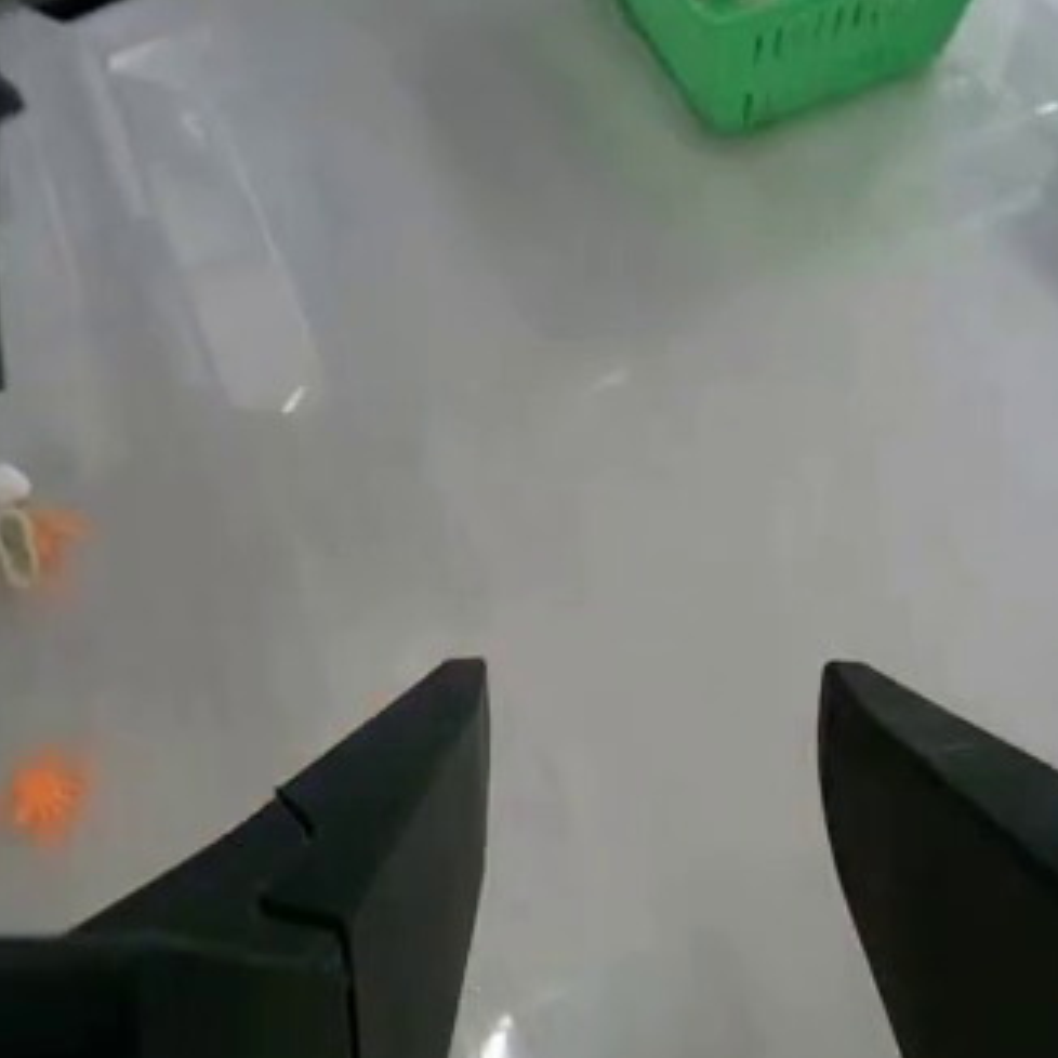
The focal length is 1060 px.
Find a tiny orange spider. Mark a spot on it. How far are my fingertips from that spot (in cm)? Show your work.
Where the fingertips would meet: pixel (679, 727), depth ≈ 10.9 cm
Tiny orange spider: pixel (47, 787), depth ≈ 27.9 cm
Forward = object depth − fingertip depth = 27.9 − 10.9 = 17.0 cm
Right of the fingertips ≈ -15.1 cm
Down from the fingertips ≈ 4.5 cm
Distance = √(forward² + right² + down²) = √(17.0² + (-15.1)² + 4.5²) = 23.2 cm
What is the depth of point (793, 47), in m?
0.333
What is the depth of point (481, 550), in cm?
30.1
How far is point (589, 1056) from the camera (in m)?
0.238
